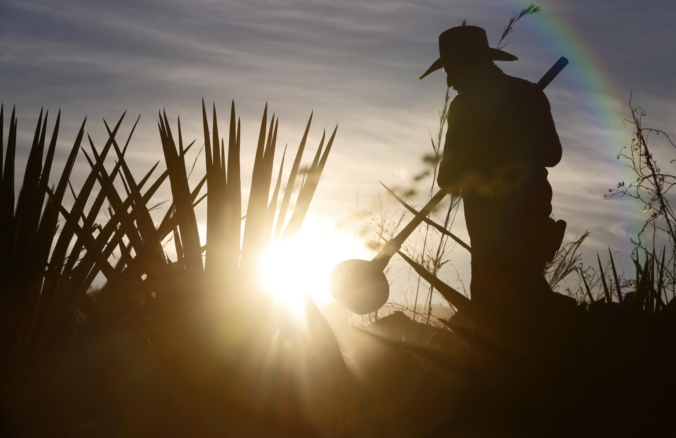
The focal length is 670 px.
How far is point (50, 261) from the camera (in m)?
1.507
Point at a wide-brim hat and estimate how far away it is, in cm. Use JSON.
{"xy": [465, 47], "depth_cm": 292.9}
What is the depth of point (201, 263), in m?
1.469
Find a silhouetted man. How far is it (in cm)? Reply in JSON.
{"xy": [499, 173], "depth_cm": 275.3}
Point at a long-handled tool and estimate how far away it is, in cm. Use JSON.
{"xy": [369, 275], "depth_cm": 237.6}
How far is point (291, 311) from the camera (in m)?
1.420
